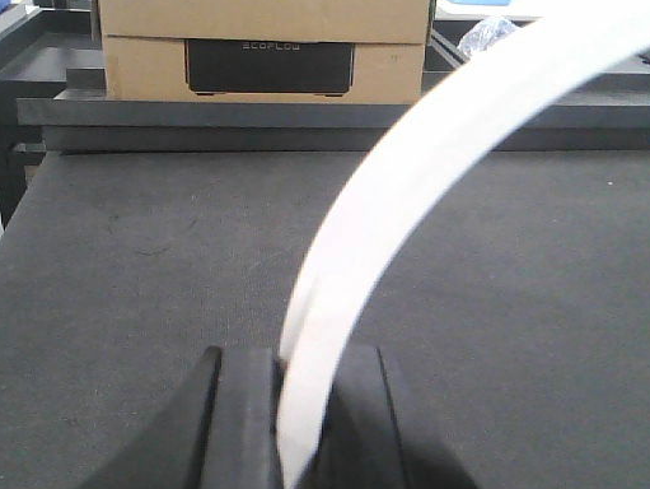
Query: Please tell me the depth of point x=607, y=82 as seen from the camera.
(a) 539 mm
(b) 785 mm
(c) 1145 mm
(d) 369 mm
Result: c
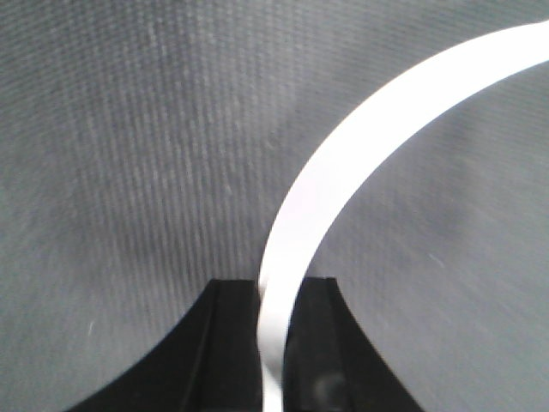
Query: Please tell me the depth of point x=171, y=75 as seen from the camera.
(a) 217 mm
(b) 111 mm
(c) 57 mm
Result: b
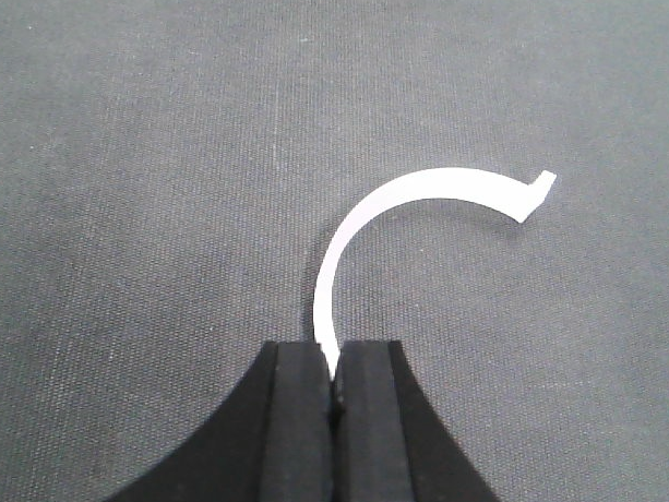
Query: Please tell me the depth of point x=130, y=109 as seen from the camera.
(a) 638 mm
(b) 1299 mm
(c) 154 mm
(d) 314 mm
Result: d
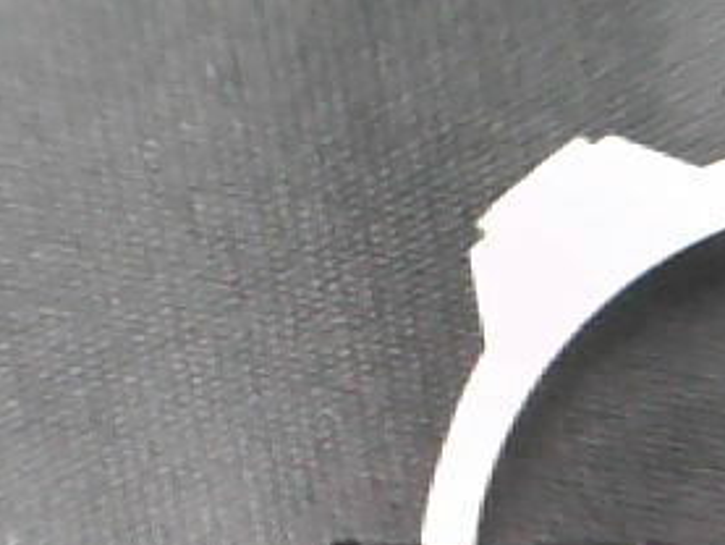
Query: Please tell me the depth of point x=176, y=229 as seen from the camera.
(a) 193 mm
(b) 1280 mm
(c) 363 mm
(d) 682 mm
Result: a
